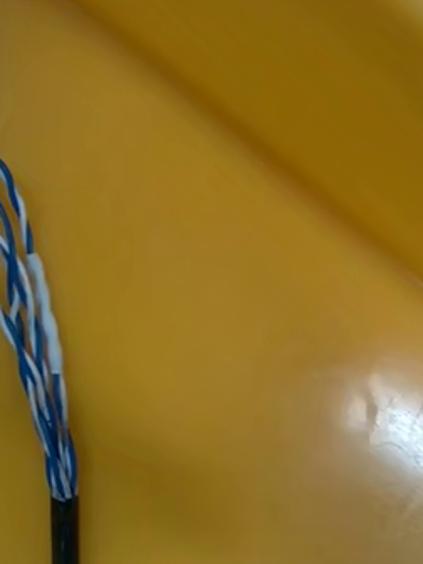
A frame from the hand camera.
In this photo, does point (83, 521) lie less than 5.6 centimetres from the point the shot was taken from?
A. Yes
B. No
B
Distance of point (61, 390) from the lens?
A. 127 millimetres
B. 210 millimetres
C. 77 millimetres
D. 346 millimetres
A
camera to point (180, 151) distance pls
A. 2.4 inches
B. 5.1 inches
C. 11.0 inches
B
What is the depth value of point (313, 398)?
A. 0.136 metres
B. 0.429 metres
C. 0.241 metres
A
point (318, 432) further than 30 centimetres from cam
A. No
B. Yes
A
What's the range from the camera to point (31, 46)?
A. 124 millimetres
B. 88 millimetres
A
